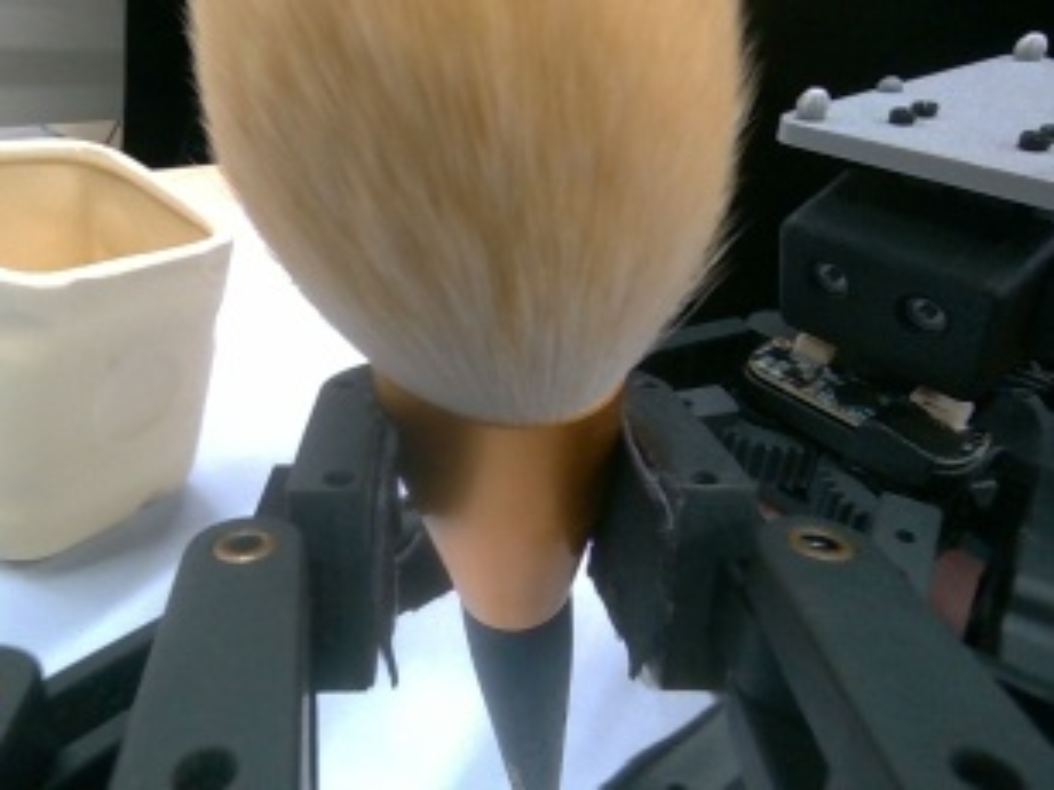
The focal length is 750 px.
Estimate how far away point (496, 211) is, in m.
0.06
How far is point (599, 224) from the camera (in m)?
0.06
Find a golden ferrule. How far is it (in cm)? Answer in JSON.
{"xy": [502, 482], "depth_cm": 8.6}
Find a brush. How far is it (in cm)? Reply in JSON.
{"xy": [475, 115], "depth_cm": 5.7}
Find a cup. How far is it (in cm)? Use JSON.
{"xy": [22, 314], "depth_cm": 18.3}
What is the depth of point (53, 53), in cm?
148.5
